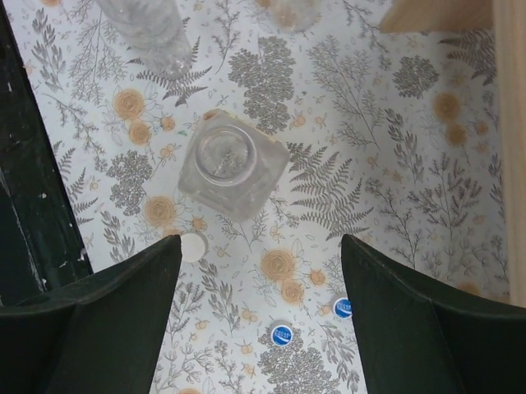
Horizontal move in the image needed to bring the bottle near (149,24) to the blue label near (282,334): right.
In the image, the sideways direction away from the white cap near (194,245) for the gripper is right.
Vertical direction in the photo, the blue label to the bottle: up.
